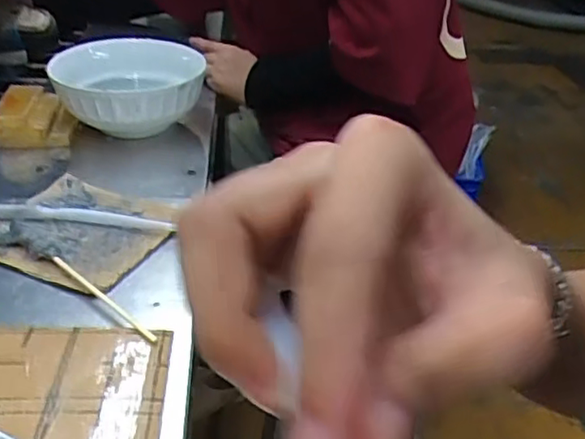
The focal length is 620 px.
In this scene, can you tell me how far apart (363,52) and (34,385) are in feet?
1.62

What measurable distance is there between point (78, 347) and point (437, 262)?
0.33m

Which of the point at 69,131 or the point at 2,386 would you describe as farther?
the point at 69,131

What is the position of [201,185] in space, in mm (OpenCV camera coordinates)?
(-98, -36, 663)

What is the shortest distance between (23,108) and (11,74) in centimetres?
32.1

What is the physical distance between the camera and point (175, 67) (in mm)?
785

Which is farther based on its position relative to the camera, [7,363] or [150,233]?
[150,233]

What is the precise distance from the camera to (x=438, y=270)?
0.16 metres

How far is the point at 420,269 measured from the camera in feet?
0.53

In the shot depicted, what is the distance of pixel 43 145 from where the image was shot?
704mm

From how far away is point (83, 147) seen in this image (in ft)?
2.40

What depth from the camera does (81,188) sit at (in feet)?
2.01

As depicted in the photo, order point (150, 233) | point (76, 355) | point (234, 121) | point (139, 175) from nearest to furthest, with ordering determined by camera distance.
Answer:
point (76, 355) → point (150, 233) → point (139, 175) → point (234, 121)

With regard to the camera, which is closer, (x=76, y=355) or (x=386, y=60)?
(x=76, y=355)

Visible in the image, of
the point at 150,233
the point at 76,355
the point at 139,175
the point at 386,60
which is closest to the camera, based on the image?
the point at 76,355

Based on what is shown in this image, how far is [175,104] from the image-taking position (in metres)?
0.71

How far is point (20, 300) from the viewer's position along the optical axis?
48.0 centimetres

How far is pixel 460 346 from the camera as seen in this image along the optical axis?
0.14 meters

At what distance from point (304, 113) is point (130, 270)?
1.343ft

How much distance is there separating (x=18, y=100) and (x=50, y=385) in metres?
0.44

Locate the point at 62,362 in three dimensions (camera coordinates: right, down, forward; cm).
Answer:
(-15.4, 9.6, 41.3)

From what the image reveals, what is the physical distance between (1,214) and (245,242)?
48.9 cm

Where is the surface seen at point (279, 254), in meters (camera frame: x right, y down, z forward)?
(-0.003, 0.008, 0.144)
